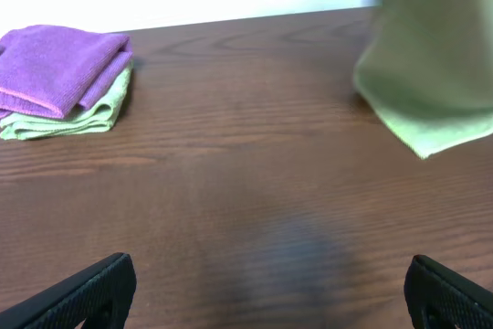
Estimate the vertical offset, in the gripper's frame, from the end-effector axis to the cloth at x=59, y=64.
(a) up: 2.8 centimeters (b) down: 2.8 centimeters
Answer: (a)
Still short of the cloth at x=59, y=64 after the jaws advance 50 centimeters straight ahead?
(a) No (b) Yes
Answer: (a)
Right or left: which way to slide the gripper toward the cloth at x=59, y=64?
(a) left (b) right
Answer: (a)
